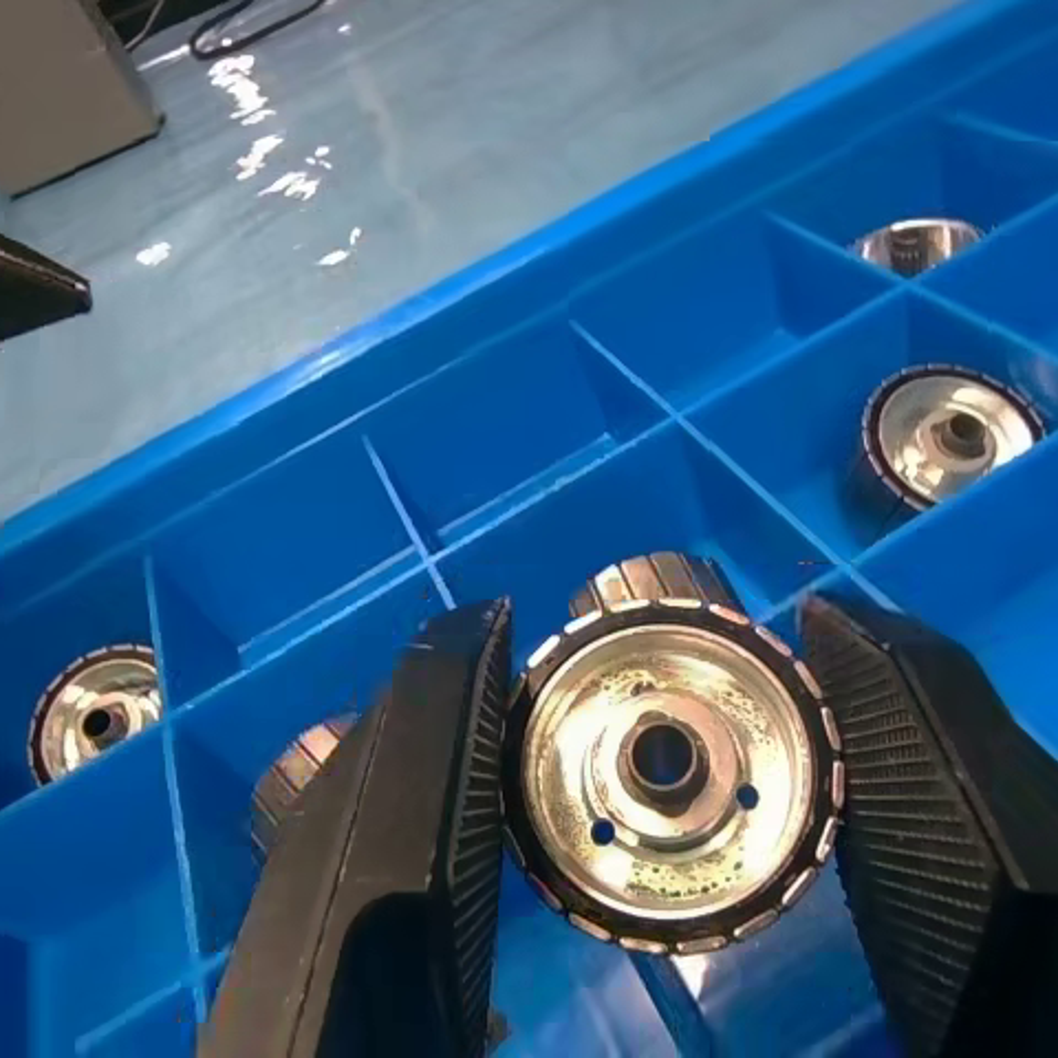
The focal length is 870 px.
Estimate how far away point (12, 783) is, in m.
0.19
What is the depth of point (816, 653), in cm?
10.1
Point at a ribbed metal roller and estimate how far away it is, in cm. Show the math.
Pixel: (673, 783)
Endpoints: (548, 639), (785, 908)
Size in the image = √((785 − 548)² + (908 − 639)²) = 359 px
Physical size ≈ 3.7 cm
Depth = focal length × physical size / size in the image = 870 × 3.7 / 359 = 9.0 cm
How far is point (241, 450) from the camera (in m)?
0.19
